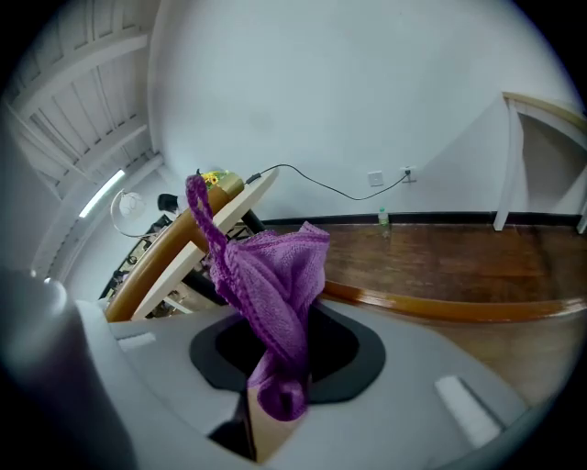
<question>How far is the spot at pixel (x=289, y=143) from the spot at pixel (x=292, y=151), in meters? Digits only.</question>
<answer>0.054</answer>
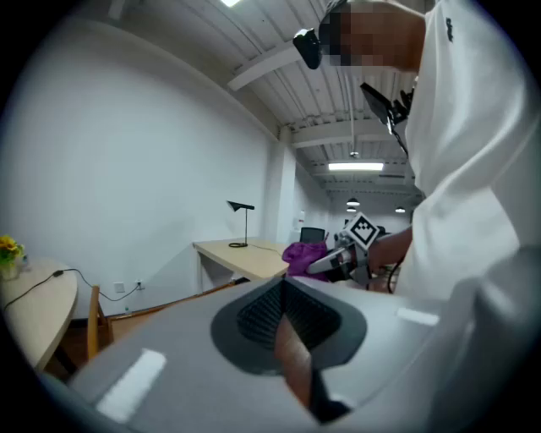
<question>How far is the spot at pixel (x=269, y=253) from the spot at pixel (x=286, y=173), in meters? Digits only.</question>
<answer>1.584</answer>
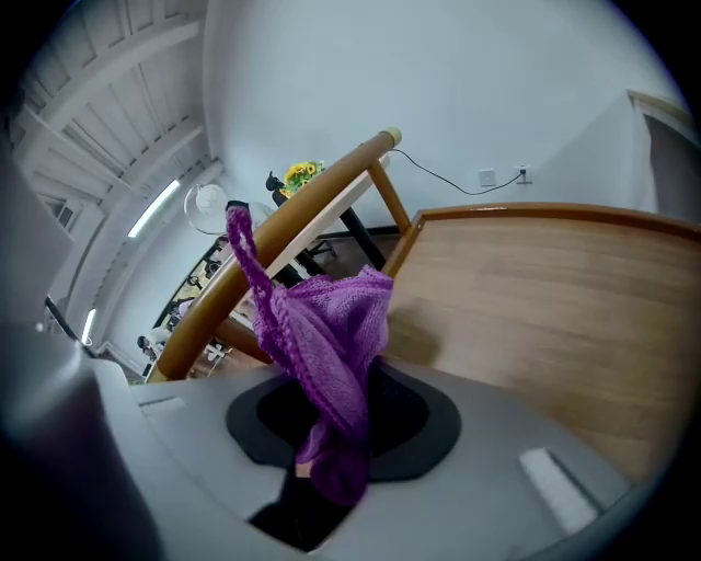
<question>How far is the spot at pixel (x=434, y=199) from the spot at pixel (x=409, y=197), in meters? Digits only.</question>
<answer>0.190</answer>
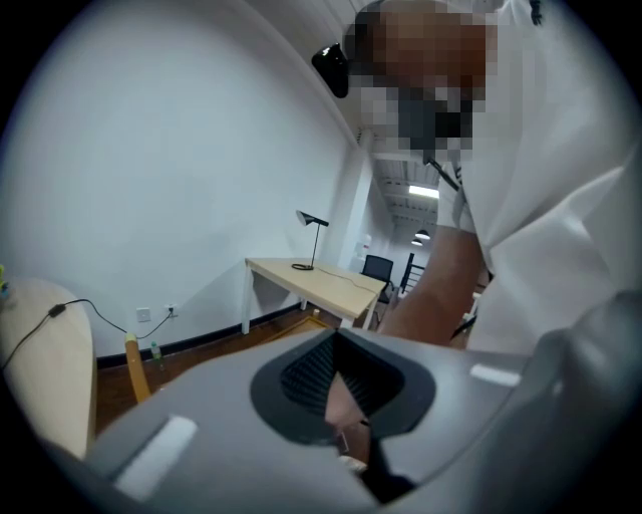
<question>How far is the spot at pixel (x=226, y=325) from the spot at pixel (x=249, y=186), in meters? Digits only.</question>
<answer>1.168</answer>
